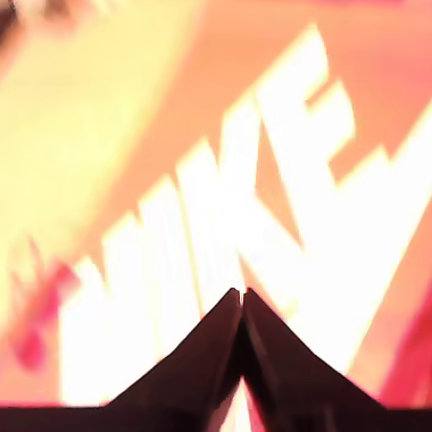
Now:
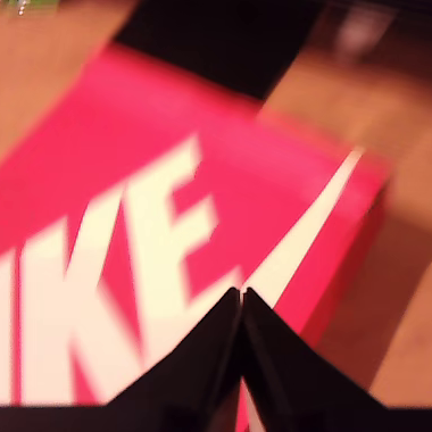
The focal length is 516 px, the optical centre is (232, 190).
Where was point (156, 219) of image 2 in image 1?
[294, 123]
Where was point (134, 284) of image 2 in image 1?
[284, 187]
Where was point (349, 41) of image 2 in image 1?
out of view
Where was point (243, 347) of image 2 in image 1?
on the gripper
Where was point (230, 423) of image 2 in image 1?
on the gripper
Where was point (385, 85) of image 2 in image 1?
out of view
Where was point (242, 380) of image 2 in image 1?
on the gripper
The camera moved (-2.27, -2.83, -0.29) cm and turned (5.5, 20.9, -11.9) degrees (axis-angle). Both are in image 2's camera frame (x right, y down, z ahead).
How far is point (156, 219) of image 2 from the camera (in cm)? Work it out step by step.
In image 1: (294, 123)
Lens distortion: small
With the camera's turn undone = (294, 123) rotated by (-5.5, -20.9, 11.9) degrees = (112, 167)
Shift in y = 167 - 219 = -52 px
Pixels from centre = 167 - 190 = -23 px
Depth = (focal length × move down - pixels from centre × move ahead) / shift = (516 × (-2.83) - (-23) × (-0.29)) / (-52) = (-1460.28 - 6.67) / (-52) = -1466.95 / (-52) = 28.2 cm
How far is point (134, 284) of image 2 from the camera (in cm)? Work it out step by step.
In image 1: (284, 187)
Lens distortion: small
With the camera's turn undone = (284, 187) rotated by (-5.5, -20.9, 11.9) degrees = (88, 229)
Shift in y = 229 - 284 = -55 px
Pixels from centre = 229 - 190 = 39 px
Depth = (focal length × move down - pixels from centre × move ahead) / shift = (516 × (-2.83) - 39 × (-0.29)) / (-55) = (-1460.28 - (-11.31)) / (-55) = -1448.97 / (-55) = 26.3 cm
